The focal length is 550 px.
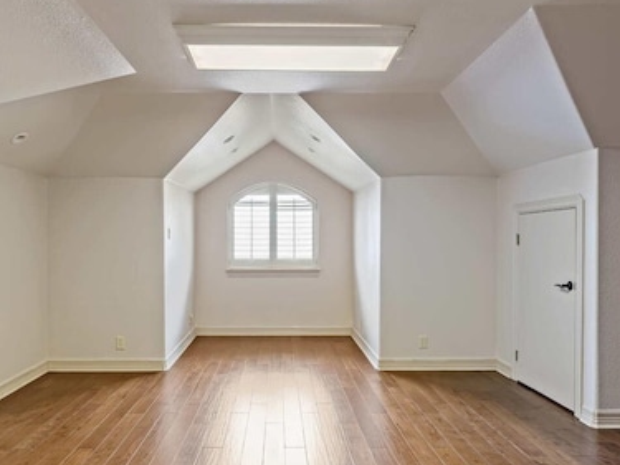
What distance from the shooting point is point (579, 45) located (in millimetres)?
3188

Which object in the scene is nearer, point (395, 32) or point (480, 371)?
point (395, 32)

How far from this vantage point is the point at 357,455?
3.29 metres

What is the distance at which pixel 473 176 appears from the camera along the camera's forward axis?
221 inches

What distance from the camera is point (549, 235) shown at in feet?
15.0

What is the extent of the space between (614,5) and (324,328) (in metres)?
5.31

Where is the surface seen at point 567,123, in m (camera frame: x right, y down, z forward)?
(1.72, -0.72, 3.85)

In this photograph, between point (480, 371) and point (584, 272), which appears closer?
point (584, 272)

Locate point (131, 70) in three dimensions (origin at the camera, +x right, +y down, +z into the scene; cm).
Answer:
(-119, -107, 365)

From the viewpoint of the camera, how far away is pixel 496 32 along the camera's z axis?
3.23 metres

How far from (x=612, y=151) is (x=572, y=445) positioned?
6.47ft

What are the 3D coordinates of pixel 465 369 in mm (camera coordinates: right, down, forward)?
(1528, 1364, 5550)

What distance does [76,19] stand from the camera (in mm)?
2777

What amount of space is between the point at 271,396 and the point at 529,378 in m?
2.24

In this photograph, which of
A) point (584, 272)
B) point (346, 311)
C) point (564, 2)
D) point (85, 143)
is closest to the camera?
point (564, 2)

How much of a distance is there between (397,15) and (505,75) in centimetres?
115

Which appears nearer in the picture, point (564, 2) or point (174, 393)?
point (564, 2)

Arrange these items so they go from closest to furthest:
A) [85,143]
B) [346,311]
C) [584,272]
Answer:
[584,272]
[85,143]
[346,311]

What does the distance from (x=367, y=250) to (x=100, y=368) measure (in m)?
3.10

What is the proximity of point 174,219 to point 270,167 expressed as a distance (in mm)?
1867

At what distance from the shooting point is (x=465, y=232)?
18.4 ft

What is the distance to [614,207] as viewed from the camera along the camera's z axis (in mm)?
3947

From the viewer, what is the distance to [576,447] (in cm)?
351
